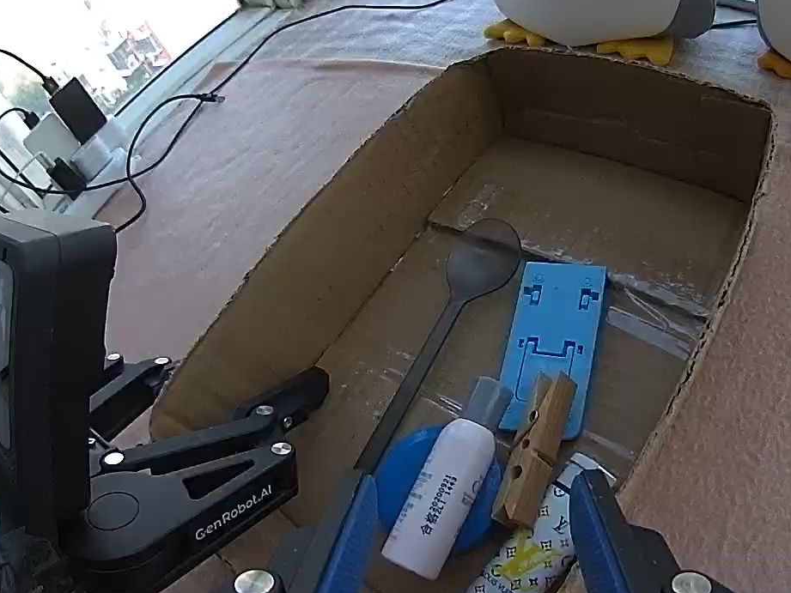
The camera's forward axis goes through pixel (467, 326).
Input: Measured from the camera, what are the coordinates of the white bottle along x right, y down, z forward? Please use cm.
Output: [-1.0, 4.8, 16.8]
